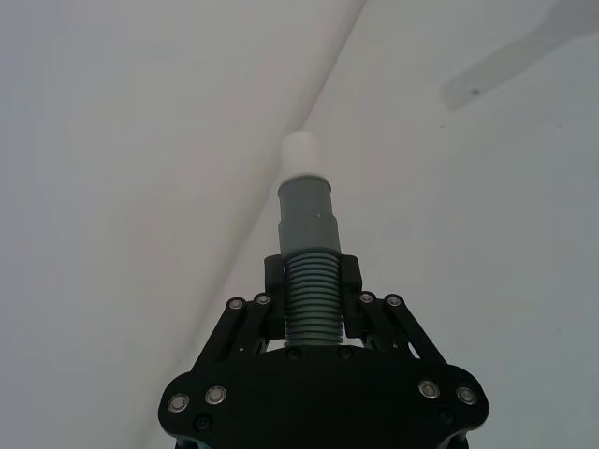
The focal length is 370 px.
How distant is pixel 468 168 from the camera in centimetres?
23.2

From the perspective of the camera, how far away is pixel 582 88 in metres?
0.21

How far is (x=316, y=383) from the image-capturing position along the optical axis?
99 millimetres

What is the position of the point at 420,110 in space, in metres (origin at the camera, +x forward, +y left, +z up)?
(0.275, -0.092, 0.086)

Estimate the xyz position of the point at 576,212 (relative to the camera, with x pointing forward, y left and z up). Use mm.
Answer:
(186, -142, 7)

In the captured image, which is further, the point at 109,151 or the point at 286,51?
the point at 286,51

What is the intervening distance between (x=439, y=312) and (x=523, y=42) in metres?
0.19

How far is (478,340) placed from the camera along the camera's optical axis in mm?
188

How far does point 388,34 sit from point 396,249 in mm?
214

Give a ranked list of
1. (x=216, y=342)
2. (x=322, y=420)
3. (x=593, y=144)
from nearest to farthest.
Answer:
(x=322, y=420) → (x=216, y=342) → (x=593, y=144)

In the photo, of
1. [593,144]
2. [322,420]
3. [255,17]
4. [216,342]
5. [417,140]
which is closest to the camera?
[322,420]

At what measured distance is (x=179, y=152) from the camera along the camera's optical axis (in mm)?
330

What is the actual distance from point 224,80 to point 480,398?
32.9 centimetres

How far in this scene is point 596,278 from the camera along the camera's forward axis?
17.0 centimetres

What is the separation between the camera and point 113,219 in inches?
11.98

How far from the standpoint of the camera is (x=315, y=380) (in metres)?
0.10

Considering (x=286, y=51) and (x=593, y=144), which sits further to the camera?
(x=286, y=51)

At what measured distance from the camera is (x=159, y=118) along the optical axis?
0.31m

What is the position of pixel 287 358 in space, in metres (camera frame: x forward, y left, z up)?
(0.107, 0.003, -0.039)

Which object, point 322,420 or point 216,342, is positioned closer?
point 322,420

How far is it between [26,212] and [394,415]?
0.29m

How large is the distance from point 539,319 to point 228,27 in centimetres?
33.4

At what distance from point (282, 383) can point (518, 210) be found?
0.565ft
